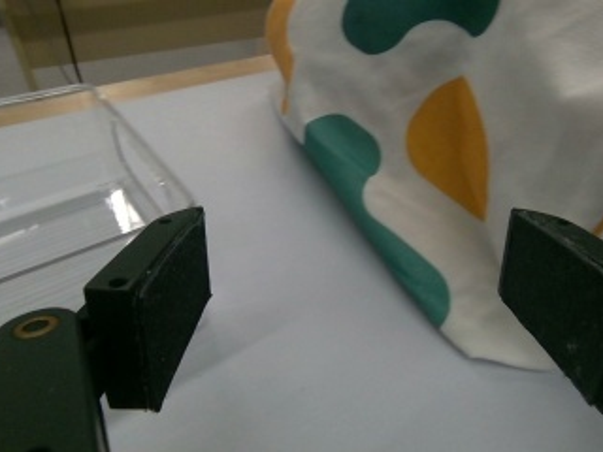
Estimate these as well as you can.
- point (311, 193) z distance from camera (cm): 31.7
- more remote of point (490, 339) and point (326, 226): point (326, 226)
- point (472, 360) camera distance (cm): 21.3
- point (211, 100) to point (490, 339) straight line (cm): 34.7
